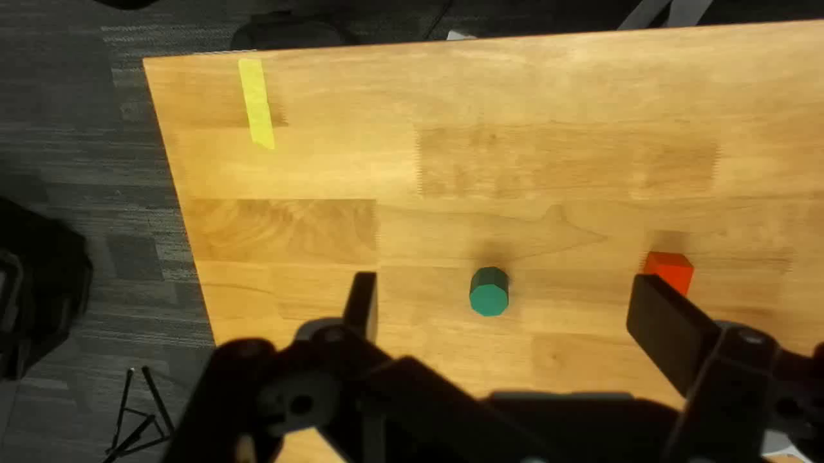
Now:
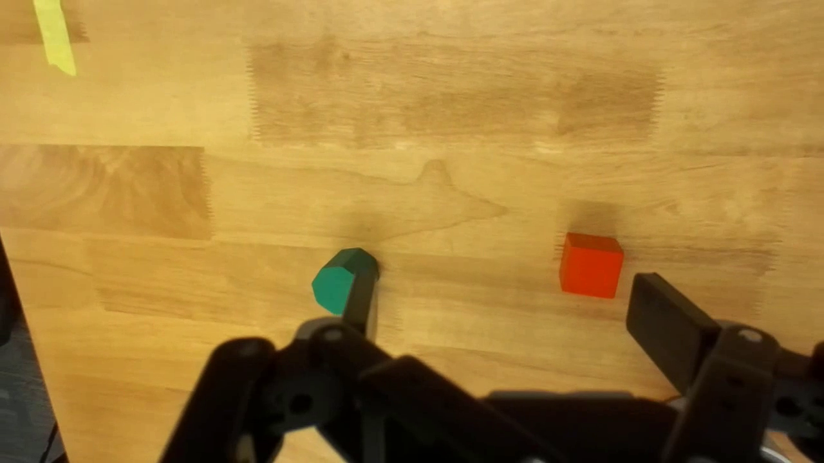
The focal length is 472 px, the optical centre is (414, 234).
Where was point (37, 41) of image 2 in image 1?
[244, 125]
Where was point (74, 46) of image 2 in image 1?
[275, 129]
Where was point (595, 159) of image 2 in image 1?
[671, 203]
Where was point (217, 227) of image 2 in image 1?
[382, 255]
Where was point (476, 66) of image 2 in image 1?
[589, 143]
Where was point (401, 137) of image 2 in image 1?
[531, 190]
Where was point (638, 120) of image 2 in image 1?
[702, 177]
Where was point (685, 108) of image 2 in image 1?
[735, 169]
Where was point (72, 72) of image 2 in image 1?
[271, 147]
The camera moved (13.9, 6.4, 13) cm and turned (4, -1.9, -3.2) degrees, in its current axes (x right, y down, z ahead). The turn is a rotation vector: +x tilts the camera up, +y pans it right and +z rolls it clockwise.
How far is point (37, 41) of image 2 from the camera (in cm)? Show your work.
In image 1: (244, 125)
Lens distortion: small
With the camera's turn undone = (244, 125) rotated by (-4, 1.9, 3.2) degrees = (269, 152)
Disparity in x = 269 - 37 = 232 px
Pixels from centre = 269 - 414 = -145 px
Depth = (focal length * move right - pixels from centre * move ahead) / disparity = (472 * 13.9 - (-145) * 13) / 232 = (6560.8 - (-1885)) / 232 = 8445.8 / 232 = 36.4 cm
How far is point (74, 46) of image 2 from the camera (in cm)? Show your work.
In image 1: (275, 129)
Lens distortion: small
With the camera's turn undone = (275, 129) rotated by (-4, 1.9, 3.2) degrees = (299, 157)
Disparity in x = 299 - 74 = 225 px
Pixels from centre = 299 - 414 = -115 px
Depth = (focal length * move right - pixels from centre * move ahead) / disparity = (472 * 13.9 - (-115) * 13) / 225 = (6560.8 - (-1495)) / 225 = 8055.8 / 225 = 35.8 cm
